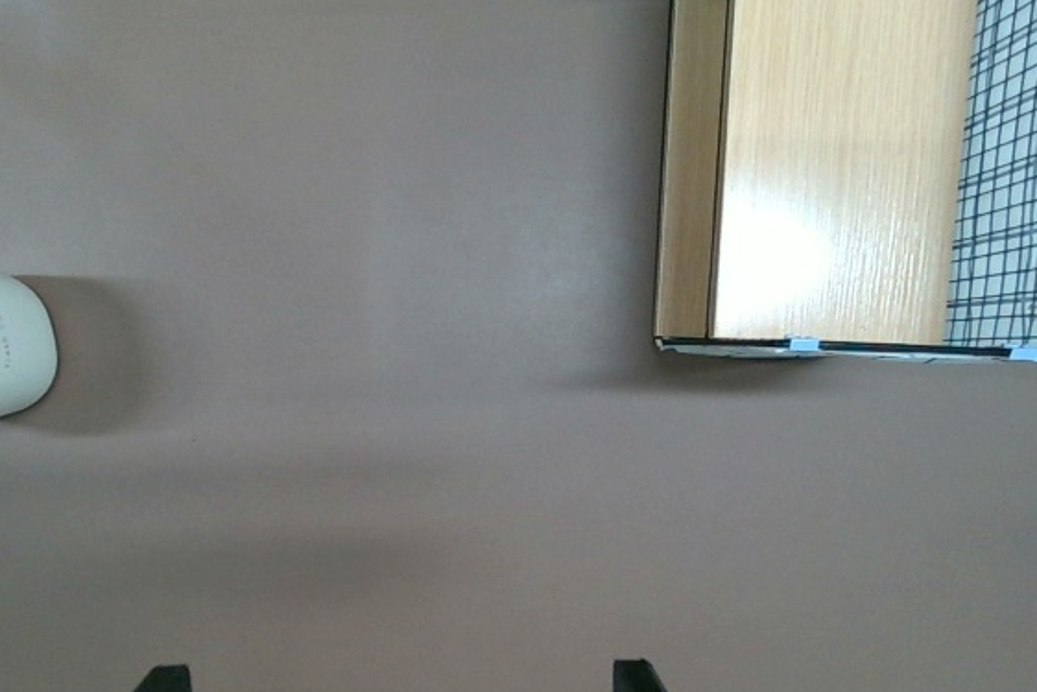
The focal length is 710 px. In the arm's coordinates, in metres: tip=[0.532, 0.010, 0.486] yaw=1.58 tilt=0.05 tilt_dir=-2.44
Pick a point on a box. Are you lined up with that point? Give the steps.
Box: pixel (825, 152)
Going straight down, the gripper lands at: (464, 421)
Offset right in the image ≈ 0.238 m
Offset up in the image ≈ 0.184 m
Image right, in the arm's axes = (cos(yaw), sin(yaw)) = (cos(1.58), sin(1.58)) = (-0.009, 1.000)
Image up, in the arm's axes = (-sin(yaw), cos(yaw)) = (-1.000, -0.009)
Move = offset right × image right + offset up × image up = 0.238 × (-0.009, 1.000) + 0.184 × (-1.000, -0.009) = (-0.186, 0.236) m
Target = tip + move = (0.532, 0.010) + (-0.186, 0.236) = (0.346, 0.246) m
Length of the move = √((-0.186)² + 0.236²) = 0.300 m
Lined up (within 0.02 m)? 0.300 ≥ 0.02, so no
